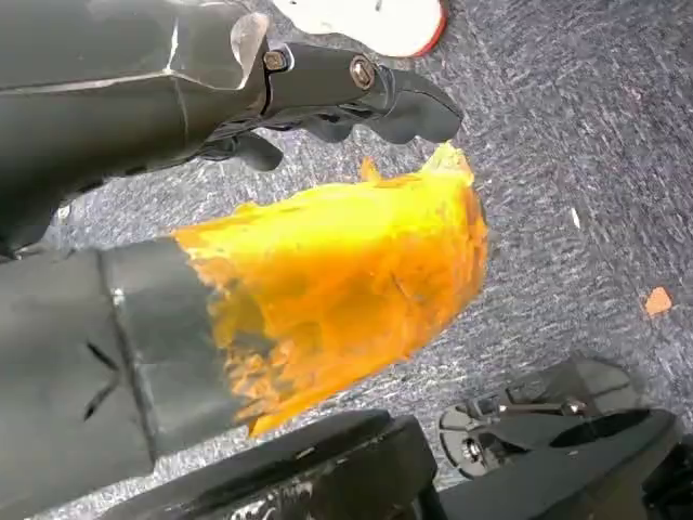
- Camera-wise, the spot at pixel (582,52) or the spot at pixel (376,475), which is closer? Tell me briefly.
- The spot at pixel (376,475) is closest.
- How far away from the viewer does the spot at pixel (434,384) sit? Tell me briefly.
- It's 60 centimetres away.
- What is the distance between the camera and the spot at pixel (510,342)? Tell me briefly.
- Close to 56 centimetres.
